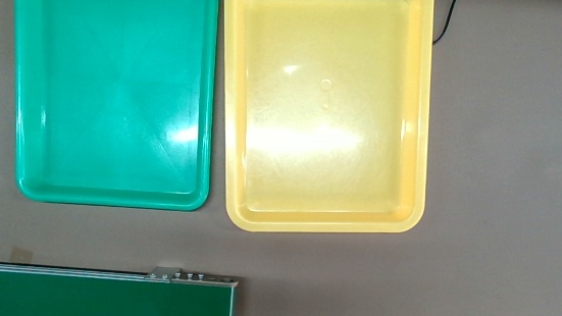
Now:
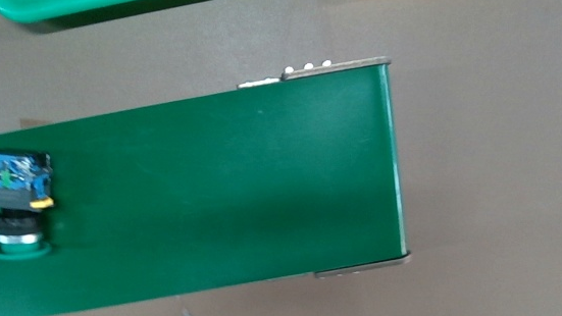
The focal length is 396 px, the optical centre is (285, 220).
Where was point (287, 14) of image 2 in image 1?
[195, 228]
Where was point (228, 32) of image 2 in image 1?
[158, 229]
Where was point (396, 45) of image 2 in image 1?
[258, 260]
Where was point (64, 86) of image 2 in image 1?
[46, 234]
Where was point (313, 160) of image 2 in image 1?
out of view
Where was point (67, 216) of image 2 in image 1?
out of view
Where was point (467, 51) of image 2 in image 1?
[302, 274]
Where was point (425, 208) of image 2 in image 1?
out of view
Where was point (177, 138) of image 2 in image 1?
[101, 299]
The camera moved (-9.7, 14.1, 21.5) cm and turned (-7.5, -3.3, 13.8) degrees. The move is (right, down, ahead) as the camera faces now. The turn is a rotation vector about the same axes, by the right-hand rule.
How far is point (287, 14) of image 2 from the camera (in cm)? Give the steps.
Same point in image 1: (195, 228)
Lens distortion: small
With the camera's turn undone = (195, 228) rotated by (7.5, 3.3, -13.8) degrees = (217, 195)
Parallax in y = 195 - 14 = 181 px
Pixels from centre = 195 - 220 = -25 px
Depth = (focal length × move down - pixels from centre × move ahead) / parallax = (396 × 14.1 - (-25) × 21.5) / 181 = (5583.6 - (-537.5)) / 181 = 6121.1 / 181 = 33.8 cm
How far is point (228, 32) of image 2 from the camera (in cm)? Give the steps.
Same point in image 1: (158, 229)
Lens distortion: small
With the camera's turn undone = (158, 229) rotated by (7.5, 3.3, -13.8) degrees = (182, 205)
Parallax in y = 205 - 32 = 173 px
Pixels from centre = 205 - 220 = -15 px
Depth = (focal length × move down - pixels from centre × move ahead) / parallax = (396 × 14.1 - (-15) × 21.5) / 173 = (5583.6 - (-322.5)) / 173 = 5906.1 / 173 = 34.1 cm
